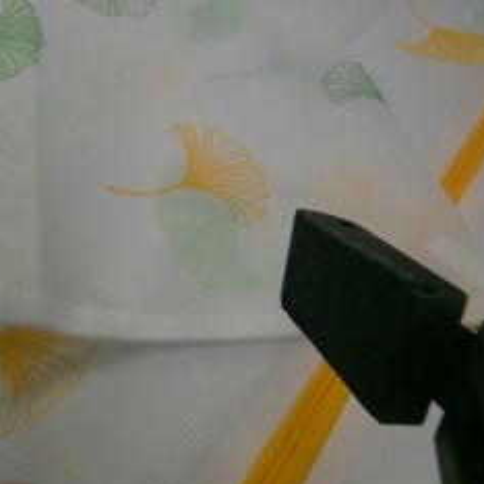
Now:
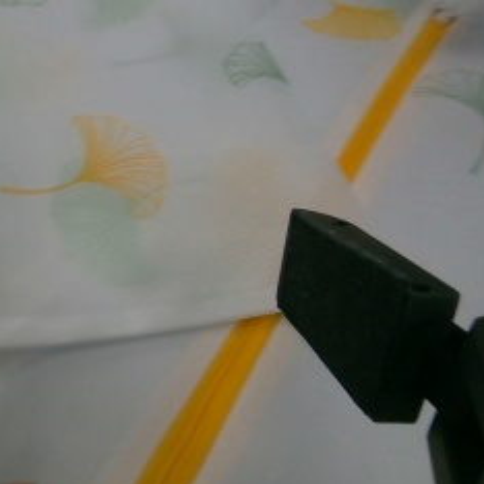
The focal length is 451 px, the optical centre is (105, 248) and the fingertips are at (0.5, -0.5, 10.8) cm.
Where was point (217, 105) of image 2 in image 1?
[316, 121]
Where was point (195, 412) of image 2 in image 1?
[301, 417]
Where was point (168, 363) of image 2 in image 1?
[273, 367]
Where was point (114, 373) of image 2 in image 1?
[220, 373]
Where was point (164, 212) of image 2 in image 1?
[266, 221]
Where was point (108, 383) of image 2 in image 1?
[214, 382]
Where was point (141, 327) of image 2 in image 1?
[246, 331]
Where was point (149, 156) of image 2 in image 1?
[249, 167]
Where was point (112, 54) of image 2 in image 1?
[212, 67]
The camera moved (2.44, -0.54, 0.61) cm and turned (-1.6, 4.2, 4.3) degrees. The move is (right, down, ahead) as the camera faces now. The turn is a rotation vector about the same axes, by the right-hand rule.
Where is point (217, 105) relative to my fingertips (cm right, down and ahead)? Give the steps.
Same point in image 1: (316, 121)
Lens distortion: small
Without the rotation = (316, 121) rotated by (1.6, -4.2, -4.3) degrees = (268, 97)
Parallax in x = 268 - 217 = 51 px
Pixels from centre = 268 - 105 = 163 px
Depth = (focal length · move right - pixels from centre · move ahead) / parallax = (451 · 2.44 - 163 · 0.61) / 51 = (1100.44 - 99.43) / 51 = 1001.01 / 51 = 19.6 cm
Right of the camera = (x - centre x) · depth / focal length = (217 - 105) · 19.6 / 451 = 4.9 cm
Down from the camera = (y - centre y) · depth / focal length = (105 - 248) · 19.6 / 451 = -6.2 cm
From the fingertips = (right, down, depth) - fingertips = (4.9, -6.2, 19.6) - (0.5, -0.5, 10.8) = (4.4, -5.7, 8.8) cm
Between the fingers? no
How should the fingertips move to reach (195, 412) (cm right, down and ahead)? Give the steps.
Same point in image 1: (301, 417)
Lens distortion: small
Without the rotation = (301, 417) rotated by (1.6, -4.2, -4.3) degrees = (272, 385)
Parallax in x = 272 - 195 = 77 px
Pixels from centre = 272 - 105 = 167 px
Depth = (focal length · move right - pixels from centre · move ahead) / parallax = (451 · 2.44 - 167 · 0.61) / 77 = (1100.44 - 101.87) / 77 = 998.57 / 77 = 13.0 cm
Right of the camera = (x - centre x) · depth / focal length = (195 - 105) · 13.0 / 451 = 2.6 cm
Down from the camera = (y - centre y) · depth / focal length = (412 - 248) · 13.0 / 451 = 4.7 cm
From the fingertips = (right, down, depth) - fingertips = (2.6, 4.7, 13.0) - (0.5, -0.5, 10.8) = (2.1, 5.2, 2.2) cm
Between the fingers? no
